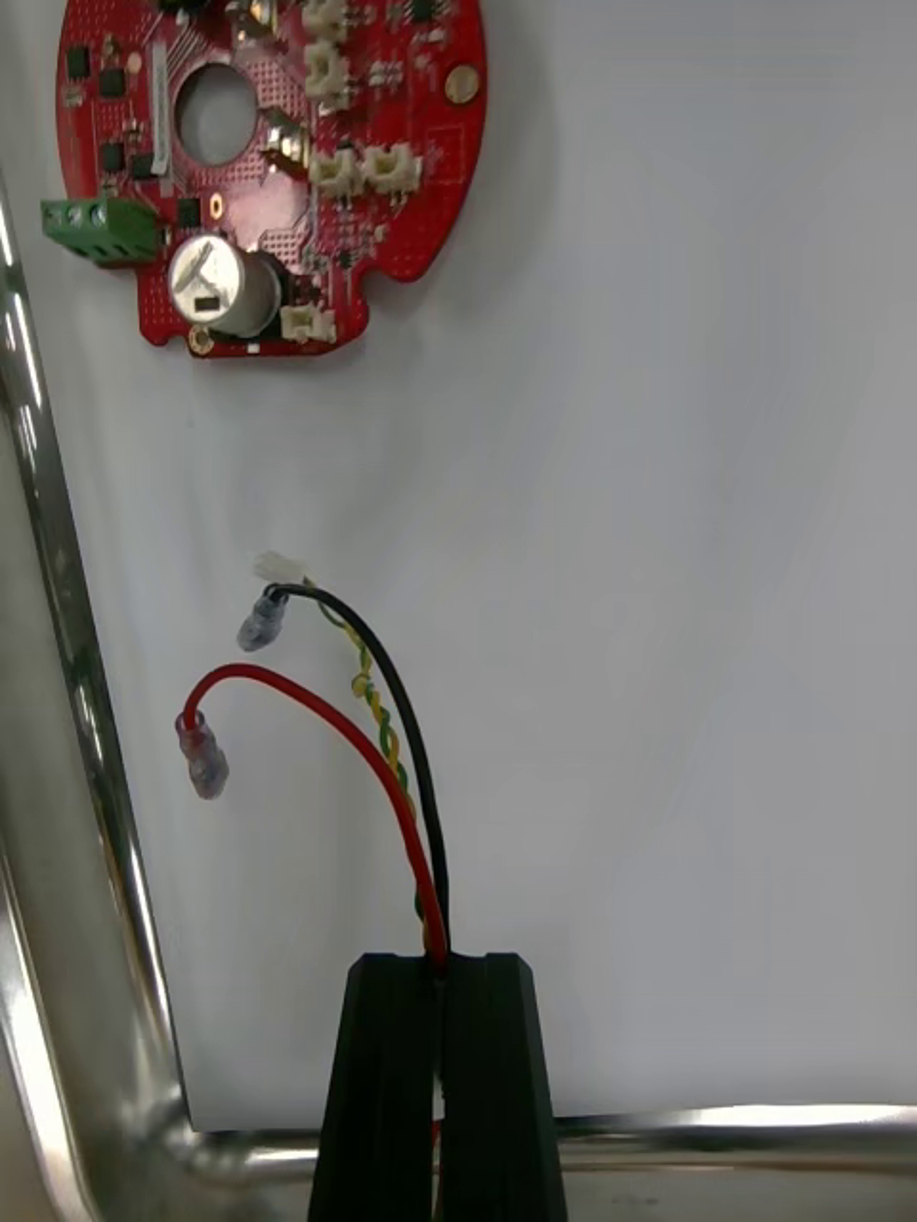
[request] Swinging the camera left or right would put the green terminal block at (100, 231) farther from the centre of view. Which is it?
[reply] Right
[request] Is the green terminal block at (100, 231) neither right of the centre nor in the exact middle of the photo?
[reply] Yes
